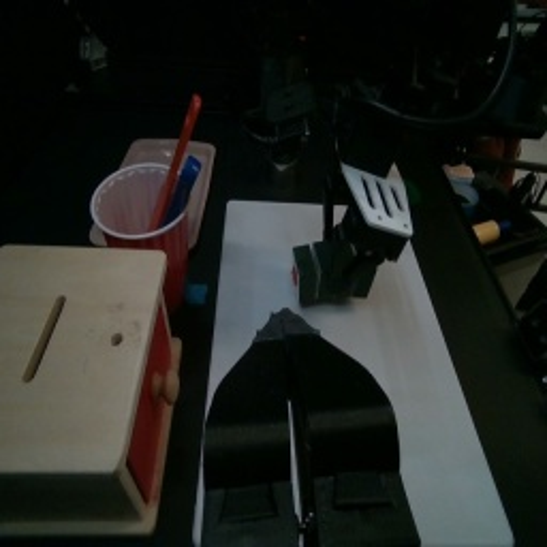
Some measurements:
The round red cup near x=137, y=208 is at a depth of 36.1 cm.
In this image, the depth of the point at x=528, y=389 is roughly 33.5 cm.
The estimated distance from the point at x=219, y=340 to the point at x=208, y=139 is 31.6 cm.
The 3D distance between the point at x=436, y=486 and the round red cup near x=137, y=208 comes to 35.7 cm.
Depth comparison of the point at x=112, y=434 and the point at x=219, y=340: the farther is the point at x=219, y=340.
